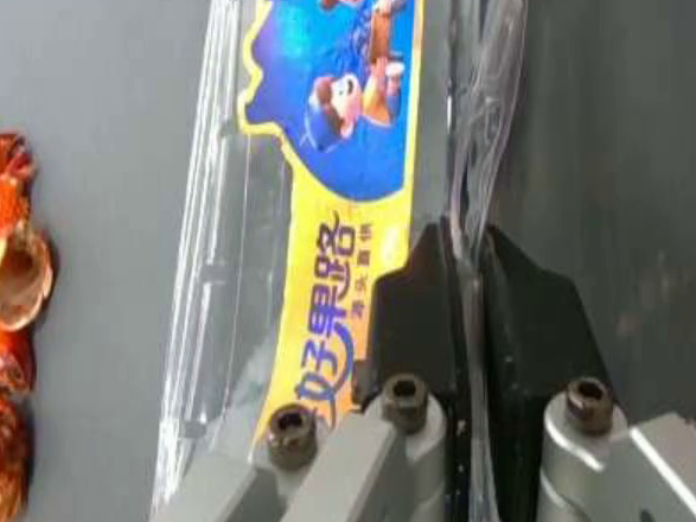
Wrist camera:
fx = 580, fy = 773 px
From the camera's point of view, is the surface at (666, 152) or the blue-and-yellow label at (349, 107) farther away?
The blue-and-yellow label at (349, 107) is the more distant one.
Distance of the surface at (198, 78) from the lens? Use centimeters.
25.5 centimeters or so.
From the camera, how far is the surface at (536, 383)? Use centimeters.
That's 9.1 centimeters.
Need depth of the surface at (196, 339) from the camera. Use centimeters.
Maybe 21.4 centimeters.
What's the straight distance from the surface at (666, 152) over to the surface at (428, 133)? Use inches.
Approximately 2.3 inches.
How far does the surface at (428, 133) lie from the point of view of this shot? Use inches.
It's roughly 5.7 inches from the lens.
